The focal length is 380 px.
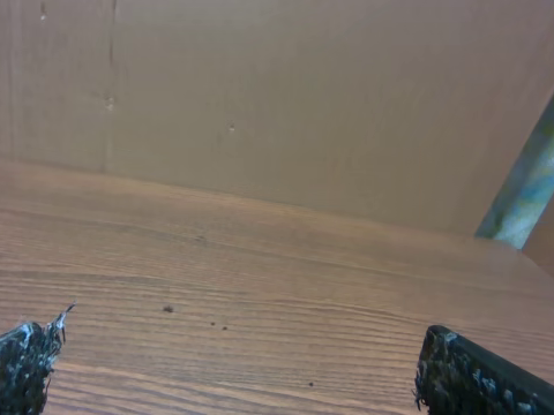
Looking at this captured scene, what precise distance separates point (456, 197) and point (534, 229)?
14.9 centimetres

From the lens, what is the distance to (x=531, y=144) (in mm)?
660

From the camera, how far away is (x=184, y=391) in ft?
0.924

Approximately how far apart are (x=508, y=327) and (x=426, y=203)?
0.262m

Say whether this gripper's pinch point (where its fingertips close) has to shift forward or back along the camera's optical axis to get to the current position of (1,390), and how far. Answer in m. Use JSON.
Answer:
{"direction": "back", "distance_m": 0.024}

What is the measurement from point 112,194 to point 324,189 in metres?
0.345

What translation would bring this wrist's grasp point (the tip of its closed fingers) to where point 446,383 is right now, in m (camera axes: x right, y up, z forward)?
(0.048, -0.006, -0.005)

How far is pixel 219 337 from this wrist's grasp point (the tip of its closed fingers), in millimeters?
264

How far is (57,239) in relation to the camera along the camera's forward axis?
0.409 m

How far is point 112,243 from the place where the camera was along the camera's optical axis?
0.428m

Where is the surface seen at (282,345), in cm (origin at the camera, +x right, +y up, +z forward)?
(0.4, -12.8, 35.2)

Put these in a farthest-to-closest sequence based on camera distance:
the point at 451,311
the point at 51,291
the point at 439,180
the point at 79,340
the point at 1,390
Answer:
the point at 439,180 → the point at 451,311 → the point at 51,291 → the point at 79,340 → the point at 1,390

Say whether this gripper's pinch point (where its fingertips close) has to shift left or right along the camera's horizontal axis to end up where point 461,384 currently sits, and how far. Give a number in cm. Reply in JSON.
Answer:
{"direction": "right", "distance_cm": 4.8}

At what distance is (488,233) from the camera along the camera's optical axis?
0.725 m

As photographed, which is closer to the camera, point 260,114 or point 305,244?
point 305,244

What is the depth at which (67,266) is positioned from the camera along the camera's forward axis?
1.219ft

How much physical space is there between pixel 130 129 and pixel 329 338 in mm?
428

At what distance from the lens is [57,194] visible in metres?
0.499

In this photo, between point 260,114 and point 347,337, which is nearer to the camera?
point 347,337

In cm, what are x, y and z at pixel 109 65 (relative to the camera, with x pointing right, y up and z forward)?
(-25.0, 21.2, 53.2)

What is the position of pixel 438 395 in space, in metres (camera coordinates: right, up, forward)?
(0.038, -0.045, 0.092)

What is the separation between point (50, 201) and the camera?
1.572 ft

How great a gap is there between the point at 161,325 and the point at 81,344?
6.9 cm

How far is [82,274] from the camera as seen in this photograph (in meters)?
0.366

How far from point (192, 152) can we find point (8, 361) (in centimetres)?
54.9

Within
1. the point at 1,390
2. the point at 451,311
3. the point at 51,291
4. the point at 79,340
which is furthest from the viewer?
the point at 451,311

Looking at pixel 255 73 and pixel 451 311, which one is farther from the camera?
pixel 255 73
